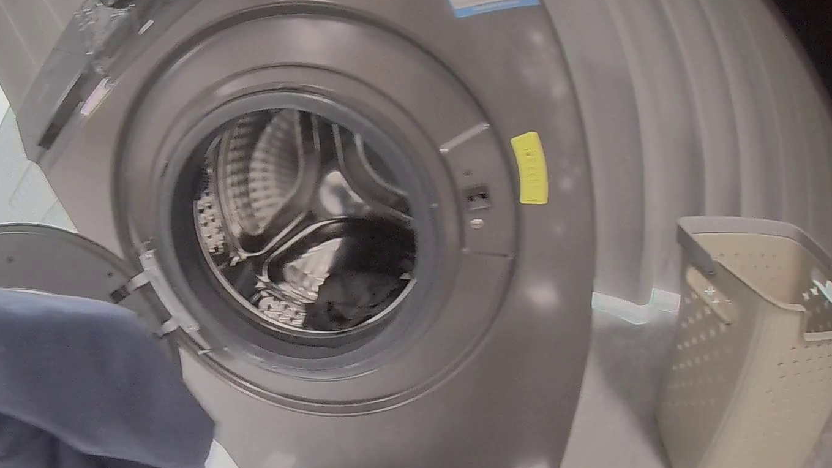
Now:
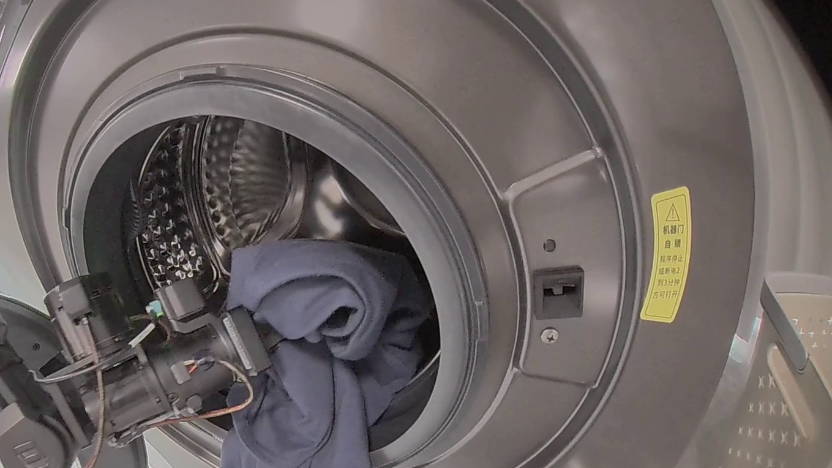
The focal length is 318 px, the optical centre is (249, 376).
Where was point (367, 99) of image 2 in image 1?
[374, 105]
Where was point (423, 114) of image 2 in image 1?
[400, 112]
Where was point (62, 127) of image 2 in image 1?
[173, 103]
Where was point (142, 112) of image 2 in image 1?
[245, 100]
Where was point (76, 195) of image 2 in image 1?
[175, 150]
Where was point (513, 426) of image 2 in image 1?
[470, 292]
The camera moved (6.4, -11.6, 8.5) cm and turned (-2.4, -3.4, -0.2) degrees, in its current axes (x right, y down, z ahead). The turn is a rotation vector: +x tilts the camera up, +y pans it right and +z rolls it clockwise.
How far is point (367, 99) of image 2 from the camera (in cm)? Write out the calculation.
Same point in image 1: (374, 105)
Lens distortion: too large to triangulate
Depth by eye ≈ 9.1 cm
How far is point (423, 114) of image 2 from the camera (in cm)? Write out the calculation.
Same point in image 1: (400, 112)
Lens distortion: too large to triangulate
Depth by eye ≈ 8.6 cm
